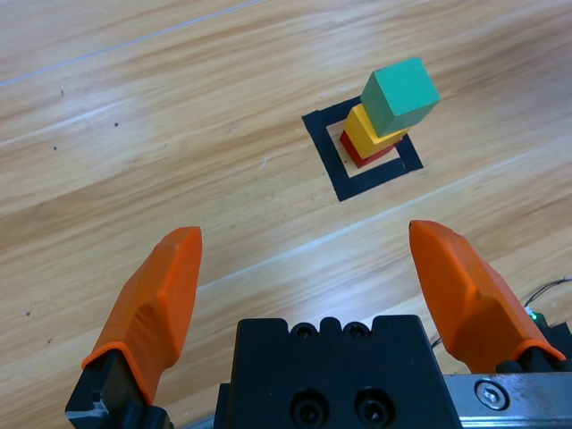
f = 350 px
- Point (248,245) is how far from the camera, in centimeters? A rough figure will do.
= 36
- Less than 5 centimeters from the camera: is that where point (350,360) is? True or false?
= false
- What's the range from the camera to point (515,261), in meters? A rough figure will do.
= 0.37
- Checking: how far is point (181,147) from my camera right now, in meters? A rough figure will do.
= 0.37
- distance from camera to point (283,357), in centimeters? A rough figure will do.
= 7
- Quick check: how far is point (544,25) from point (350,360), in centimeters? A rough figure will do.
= 53
